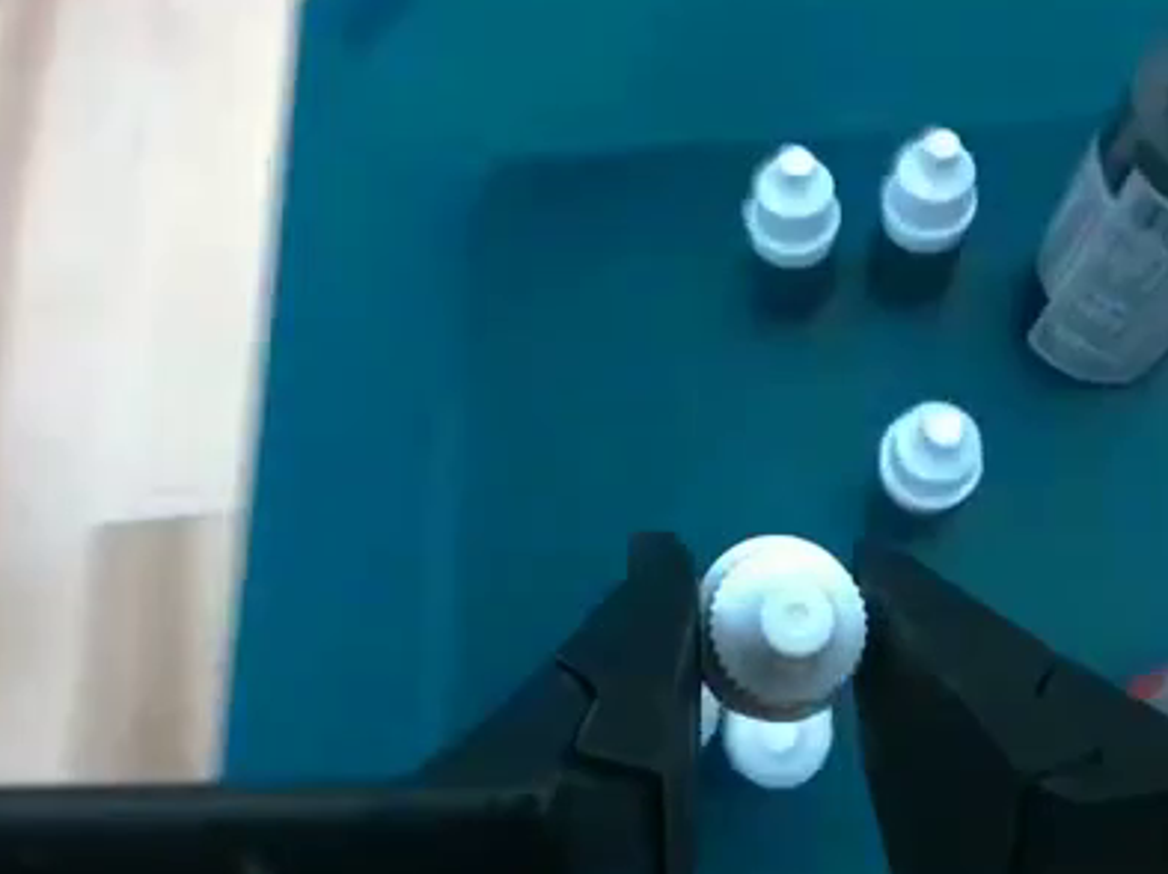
Centring the small white cap at (928, 444) horizontally in the photo means moving it to the left.
If the robot picked up the blue rectangular plastic tray at (539, 396), it would carry it to the small white cap at (928, 444) by moving it to the right in the frame.
